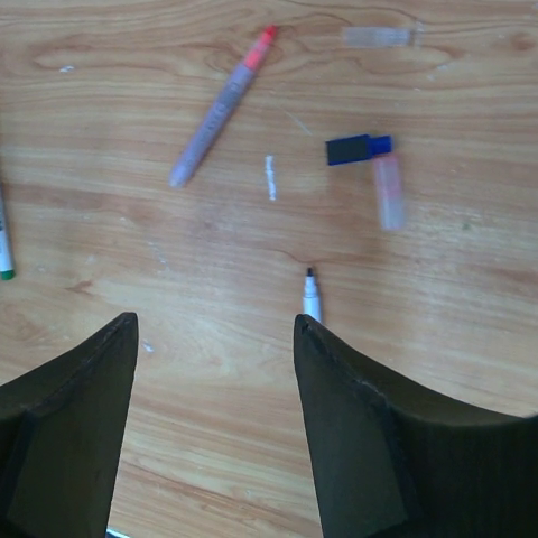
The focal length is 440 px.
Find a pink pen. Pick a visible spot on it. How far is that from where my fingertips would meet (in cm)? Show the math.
Where the fingertips would meet: pixel (199, 323), depth: about 14.9 cm
Pink pen: pixel (228, 100), depth: about 24.6 cm
Ahead = object depth - fingertip depth = 24.6 - 14.9 = 9.7 cm
Right of the fingertips: about 1.2 cm
Down from the fingertips: about -11.3 cm
Straight-line distance = sqrt(ahead^2 + right^2 + down^2) = sqrt(9.7^2 + 1.2^2 + (-11.3)^2) = 14.9 cm
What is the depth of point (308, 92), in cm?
23.9
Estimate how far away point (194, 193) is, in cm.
27.3
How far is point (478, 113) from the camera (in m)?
0.21
